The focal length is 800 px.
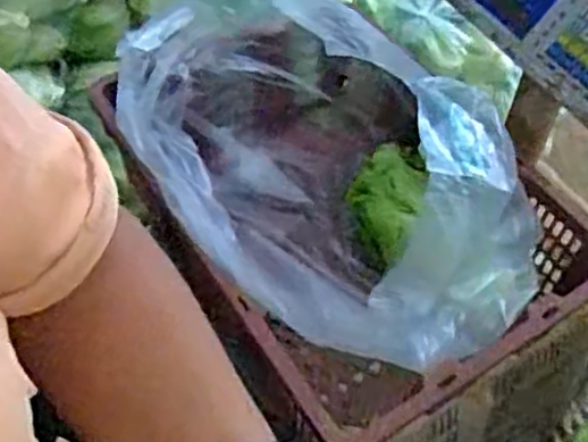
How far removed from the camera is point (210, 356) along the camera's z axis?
0.373m

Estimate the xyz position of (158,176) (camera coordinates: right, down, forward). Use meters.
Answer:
(-0.113, -0.038, 0.673)

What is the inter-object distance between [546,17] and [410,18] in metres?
0.815

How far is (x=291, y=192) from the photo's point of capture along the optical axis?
89.4 cm

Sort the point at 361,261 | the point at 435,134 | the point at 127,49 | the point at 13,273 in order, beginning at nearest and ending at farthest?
the point at 13,273 → the point at 435,134 → the point at 127,49 → the point at 361,261

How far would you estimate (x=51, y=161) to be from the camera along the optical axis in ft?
1.119

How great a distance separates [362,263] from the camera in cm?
84.7

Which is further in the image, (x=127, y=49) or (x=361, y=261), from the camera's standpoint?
(x=361, y=261)

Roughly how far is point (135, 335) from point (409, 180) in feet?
1.656

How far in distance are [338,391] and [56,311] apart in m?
0.466

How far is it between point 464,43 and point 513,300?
878 mm

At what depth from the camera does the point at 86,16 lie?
154.2 cm

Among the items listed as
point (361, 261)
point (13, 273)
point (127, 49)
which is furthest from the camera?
point (361, 261)

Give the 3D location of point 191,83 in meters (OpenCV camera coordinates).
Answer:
(-0.101, -0.136, 0.790)

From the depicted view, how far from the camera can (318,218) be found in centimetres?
87.5

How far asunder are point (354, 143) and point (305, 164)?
0.212ft

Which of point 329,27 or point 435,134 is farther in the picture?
point 329,27

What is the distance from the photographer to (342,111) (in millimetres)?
932

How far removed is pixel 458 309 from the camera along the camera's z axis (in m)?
0.677

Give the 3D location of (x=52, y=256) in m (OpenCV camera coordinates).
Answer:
(-0.100, 0.014, 0.339)

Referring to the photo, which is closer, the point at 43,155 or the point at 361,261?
the point at 43,155

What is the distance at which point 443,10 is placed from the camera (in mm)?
1498

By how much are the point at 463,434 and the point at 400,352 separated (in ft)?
1.324
